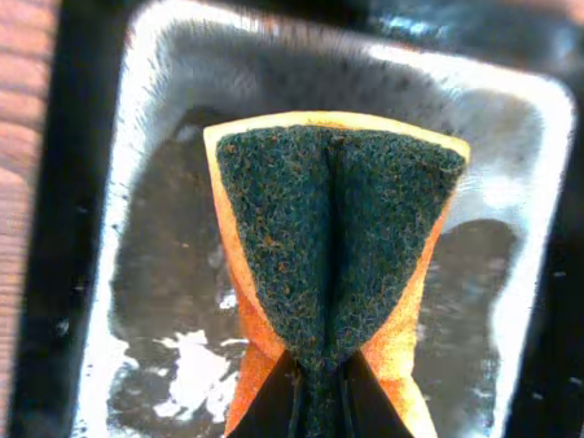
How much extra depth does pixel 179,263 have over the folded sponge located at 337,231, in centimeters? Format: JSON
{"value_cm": 7.2}
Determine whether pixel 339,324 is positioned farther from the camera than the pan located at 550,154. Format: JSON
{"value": false}
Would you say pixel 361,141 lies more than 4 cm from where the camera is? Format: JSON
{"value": true}
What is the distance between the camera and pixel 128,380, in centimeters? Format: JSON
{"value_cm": 16.2}
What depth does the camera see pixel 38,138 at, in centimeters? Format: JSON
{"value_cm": 15.7}
